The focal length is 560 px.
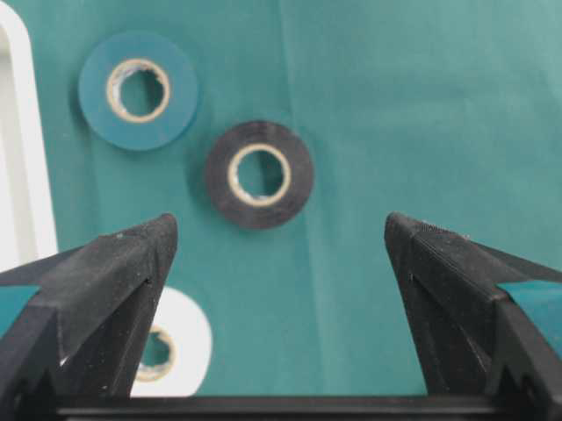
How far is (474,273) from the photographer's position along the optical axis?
110mm

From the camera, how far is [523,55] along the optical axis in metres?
0.361

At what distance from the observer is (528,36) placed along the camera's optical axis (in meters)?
0.361

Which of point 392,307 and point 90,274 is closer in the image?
point 90,274

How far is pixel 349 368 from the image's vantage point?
0.370 m

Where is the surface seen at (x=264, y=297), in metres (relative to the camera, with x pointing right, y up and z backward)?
(-0.006, -0.060, -0.367)

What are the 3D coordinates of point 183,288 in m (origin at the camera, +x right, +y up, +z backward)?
(-0.059, -0.054, -0.366)

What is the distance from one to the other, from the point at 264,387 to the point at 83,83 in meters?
0.227

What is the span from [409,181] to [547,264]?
0.353ft

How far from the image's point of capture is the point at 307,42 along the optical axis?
359 mm

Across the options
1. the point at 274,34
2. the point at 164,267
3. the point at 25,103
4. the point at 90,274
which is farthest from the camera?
the point at 274,34

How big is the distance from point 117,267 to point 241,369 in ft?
0.891

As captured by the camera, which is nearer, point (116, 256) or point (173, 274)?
point (116, 256)

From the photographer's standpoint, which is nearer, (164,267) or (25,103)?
(164,267)

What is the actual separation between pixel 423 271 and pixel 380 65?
0.827 ft

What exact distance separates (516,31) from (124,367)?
13.27 inches

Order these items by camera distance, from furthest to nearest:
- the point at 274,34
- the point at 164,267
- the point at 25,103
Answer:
the point at 274,34 → the point at 25,103 → the point at 164,267

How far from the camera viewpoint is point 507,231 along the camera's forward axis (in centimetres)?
36.7

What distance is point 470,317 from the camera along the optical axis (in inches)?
4.29

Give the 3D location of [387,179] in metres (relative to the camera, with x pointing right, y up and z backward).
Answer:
(0.074, 0.017, -0.364)

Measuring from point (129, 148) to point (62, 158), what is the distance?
0.166ft

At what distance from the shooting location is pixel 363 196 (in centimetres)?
36.4

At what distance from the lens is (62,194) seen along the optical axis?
1.188 ft
